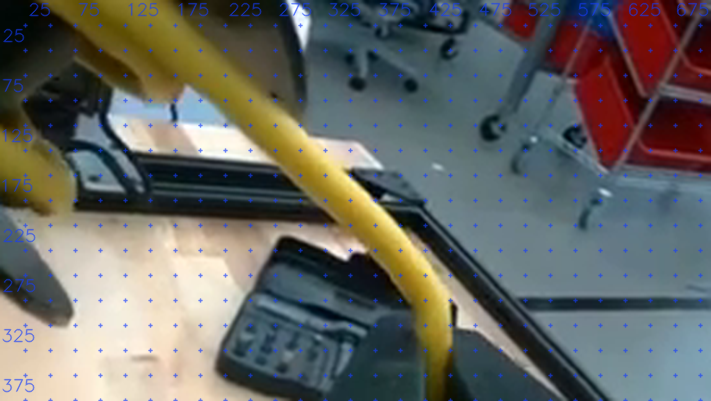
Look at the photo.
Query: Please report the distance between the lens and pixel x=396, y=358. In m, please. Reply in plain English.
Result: Maybe 0.09 metres.
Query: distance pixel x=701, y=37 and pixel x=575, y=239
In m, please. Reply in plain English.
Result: Best guess: 0.87 metres.
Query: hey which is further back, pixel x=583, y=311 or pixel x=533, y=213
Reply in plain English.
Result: Pixel x=533, y=213 sits farther back.
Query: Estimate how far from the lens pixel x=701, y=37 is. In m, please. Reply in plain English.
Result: Pixel x=701, y=37 sits about 3.06 metres away.
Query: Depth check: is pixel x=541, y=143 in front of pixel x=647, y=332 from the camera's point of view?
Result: No.
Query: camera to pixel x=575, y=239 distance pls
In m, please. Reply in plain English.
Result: The camera is 3.03 metres from pixel x=575, y=239.
